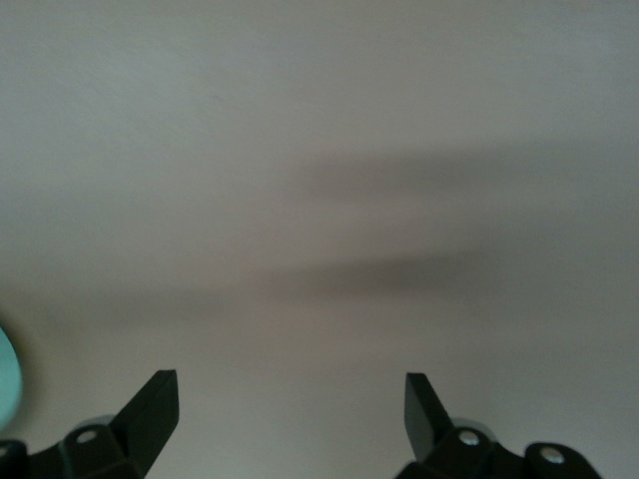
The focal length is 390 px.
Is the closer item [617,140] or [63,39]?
[63,39]

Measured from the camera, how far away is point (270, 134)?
0.295 metres

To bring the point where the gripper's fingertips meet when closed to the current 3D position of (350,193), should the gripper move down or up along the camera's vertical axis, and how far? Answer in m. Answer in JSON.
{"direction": "up", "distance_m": 0.098}

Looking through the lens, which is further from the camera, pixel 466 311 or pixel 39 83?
pixel 466 311

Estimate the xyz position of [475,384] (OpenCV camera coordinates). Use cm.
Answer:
(14.6, 13.7, 36.5)

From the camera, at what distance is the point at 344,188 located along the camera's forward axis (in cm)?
30.8

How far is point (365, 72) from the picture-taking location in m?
0.282

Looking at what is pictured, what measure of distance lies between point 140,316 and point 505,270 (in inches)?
12.63

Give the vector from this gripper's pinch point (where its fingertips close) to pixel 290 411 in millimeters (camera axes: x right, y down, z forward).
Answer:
(-20, 106, 209)

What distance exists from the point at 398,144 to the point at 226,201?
143 mm

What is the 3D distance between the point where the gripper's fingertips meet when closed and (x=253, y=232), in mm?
175

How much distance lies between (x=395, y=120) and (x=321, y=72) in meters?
0.065

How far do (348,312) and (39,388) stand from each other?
301 millimetres

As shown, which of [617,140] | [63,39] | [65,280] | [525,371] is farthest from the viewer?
[525,371]

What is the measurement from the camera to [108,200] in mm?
309

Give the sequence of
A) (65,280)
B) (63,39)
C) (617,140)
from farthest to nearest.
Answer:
(65,280) → (617,140) → (63,39)

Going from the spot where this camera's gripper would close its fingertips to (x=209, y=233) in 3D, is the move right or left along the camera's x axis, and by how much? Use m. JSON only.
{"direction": "left", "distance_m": 0.082}

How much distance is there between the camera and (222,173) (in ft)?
0.997

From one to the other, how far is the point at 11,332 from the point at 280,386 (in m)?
0.246

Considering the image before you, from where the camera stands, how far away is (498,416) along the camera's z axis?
0.377m

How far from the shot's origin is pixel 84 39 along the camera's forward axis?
274mm

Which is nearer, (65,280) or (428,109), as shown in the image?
(428,109)

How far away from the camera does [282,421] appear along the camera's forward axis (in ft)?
1.235

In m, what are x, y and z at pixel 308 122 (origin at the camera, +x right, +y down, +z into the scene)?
(-0.011, -0.090, 0.293)

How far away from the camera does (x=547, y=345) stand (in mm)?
353

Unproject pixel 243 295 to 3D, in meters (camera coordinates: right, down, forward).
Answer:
(-0.068, 0.048, 0.336)

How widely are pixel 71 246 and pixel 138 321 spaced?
8.4 centimetres
